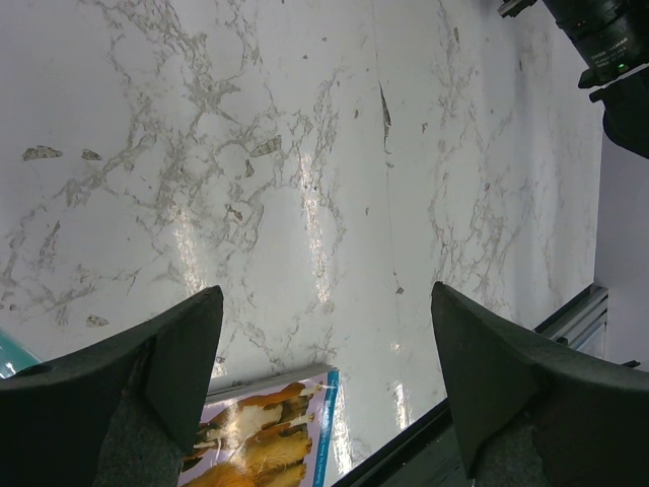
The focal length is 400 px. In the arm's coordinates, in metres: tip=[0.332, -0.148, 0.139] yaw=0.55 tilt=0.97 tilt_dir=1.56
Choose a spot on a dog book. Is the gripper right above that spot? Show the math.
Dog book: at (265, 430)
Where the gripper would land: (203, 257)
Gap right in the picture ≈ 0.037 m
Gap up in the picture ≈ -0.128 m
Picture right, in the arm's axes = (cos(yaw), sin(yaw)) = (cos(0.55), sin(0.55)) = (0.853, 0.523)
Picture up, in the arm's axes = (-sin(yaw), cos(yaw)) = (-0.523, 0.853)
Move = gap right · picture right + gap up · picture up = 0.037 · (0.853, 0.523) + (-0.128) · (-0.523, 0.853) = (0.099, -0.090) m
Target = tip + move = (0.332, -0.148) + (0.099, -0.090) = (0.431, -0.238) m
Length of the move = √(0.099² + (-0.090)²) = 0.134 m
Lined up (within 0.02 m)? 0.134 ≥ 0.02, so no
